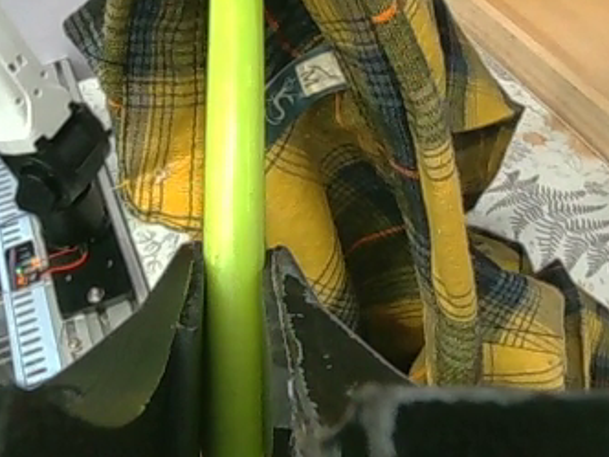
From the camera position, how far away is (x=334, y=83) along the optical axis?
0.182 metres

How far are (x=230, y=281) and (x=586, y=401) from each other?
97 millimetres

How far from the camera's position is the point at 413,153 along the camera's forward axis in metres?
0.178

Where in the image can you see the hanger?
(233, 173)

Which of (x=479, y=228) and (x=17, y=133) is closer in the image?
(x=17, y=133)

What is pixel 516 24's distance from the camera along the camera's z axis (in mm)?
885

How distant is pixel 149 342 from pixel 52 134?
535mm

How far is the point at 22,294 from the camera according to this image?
662mm

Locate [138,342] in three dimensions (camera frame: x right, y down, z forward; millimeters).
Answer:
(-21, 14, 92)

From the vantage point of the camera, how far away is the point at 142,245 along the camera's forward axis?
0.697 meters

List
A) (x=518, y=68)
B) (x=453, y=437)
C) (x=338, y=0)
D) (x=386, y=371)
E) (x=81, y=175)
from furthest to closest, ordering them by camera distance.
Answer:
(x=518, y=68) → (x=81, y=175) → (x=338, y=0) → (x=386, y=371) → (x=453, y=437)

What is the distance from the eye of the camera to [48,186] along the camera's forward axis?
0.598 metres

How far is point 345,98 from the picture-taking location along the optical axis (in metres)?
0.188

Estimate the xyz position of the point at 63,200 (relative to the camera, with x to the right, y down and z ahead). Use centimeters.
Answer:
(-20.9, -2.4, 60.7)

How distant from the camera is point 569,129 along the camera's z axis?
0.770 m

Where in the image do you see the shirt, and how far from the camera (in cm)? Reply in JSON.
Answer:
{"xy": [362, 79], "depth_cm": 17.1}

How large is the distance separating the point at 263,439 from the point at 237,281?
0.027 m

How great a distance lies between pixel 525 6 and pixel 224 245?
87.9 cm

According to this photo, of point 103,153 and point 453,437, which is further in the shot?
point 103,153
